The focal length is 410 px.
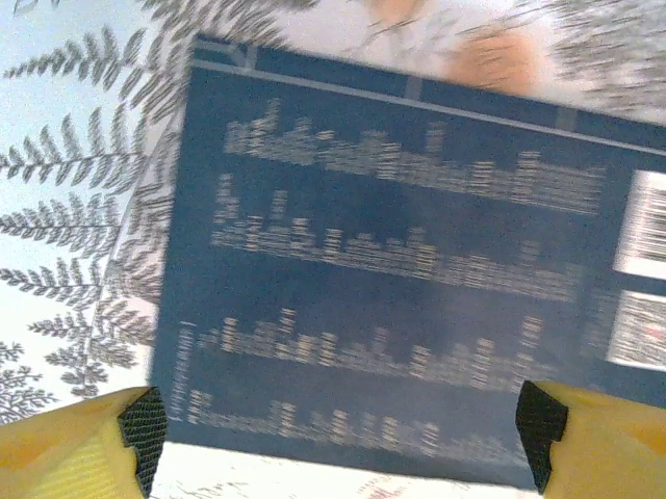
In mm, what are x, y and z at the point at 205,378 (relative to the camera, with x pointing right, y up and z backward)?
(-42, -42, -130)

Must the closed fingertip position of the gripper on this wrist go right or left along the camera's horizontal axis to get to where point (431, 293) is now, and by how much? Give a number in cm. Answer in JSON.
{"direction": "right", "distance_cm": 2.9}

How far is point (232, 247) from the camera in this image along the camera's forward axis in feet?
0.411

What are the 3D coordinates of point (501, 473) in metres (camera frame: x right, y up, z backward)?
(0.057, -0.077, -0.138)

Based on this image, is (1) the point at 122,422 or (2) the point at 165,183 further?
(2) the point at 165,183

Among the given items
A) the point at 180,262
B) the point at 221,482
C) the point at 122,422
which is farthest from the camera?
the point at 221,482

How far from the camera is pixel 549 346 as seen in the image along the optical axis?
0.134m

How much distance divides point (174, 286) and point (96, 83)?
69 mm

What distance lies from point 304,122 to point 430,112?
1.52 inches

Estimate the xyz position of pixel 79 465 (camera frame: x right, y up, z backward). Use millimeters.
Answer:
(-42, -35, -65)

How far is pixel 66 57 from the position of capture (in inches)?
4.93

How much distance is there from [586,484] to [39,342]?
160 mm

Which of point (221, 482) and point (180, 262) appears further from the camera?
point (221, 482)

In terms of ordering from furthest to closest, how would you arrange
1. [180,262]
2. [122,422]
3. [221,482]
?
[221,482], [180,262], [122,422]

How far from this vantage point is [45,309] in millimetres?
136

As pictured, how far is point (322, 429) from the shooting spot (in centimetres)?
13.3

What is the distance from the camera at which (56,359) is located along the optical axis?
0.454ft

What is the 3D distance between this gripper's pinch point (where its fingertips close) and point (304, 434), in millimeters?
48

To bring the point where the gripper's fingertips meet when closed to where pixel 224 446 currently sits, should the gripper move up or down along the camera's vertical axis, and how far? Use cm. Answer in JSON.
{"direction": "down", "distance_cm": 2.9}

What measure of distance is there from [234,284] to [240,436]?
51 millimetres

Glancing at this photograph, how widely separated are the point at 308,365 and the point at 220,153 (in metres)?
0.072

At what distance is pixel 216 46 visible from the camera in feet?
0.400

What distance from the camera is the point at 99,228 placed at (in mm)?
133

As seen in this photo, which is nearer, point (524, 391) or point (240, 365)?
point (524, 391)

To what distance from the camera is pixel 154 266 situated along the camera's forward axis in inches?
5.33

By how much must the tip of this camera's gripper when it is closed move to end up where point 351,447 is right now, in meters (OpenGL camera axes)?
(0.004, -0.030, -0.041)

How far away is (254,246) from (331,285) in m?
0.027
